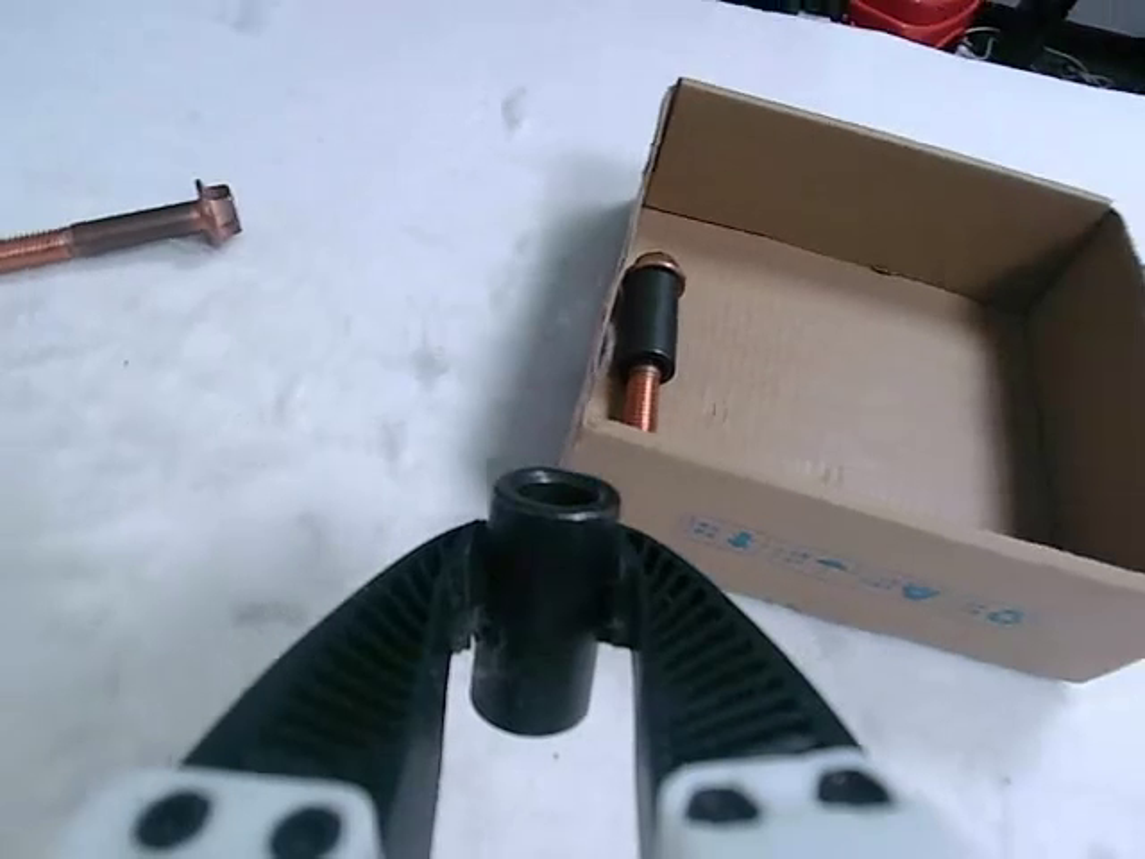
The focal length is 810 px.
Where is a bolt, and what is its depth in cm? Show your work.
Position in the image: (653, 281)
Opposite edges: (618, 338), (675, 344)
Size in the image = √((675 - 618)² + (344 - 338)²) = 57 px
Actual size ≈ 1.6 cm
Depth = focal length · actual size / size in the image = 810 · 1.6 / 57 = 22.7 cm
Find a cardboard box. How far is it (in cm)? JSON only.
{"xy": [897, 448], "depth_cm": 23.2}
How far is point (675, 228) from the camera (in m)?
0.270
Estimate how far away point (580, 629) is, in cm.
12.1
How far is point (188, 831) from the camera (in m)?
0.071
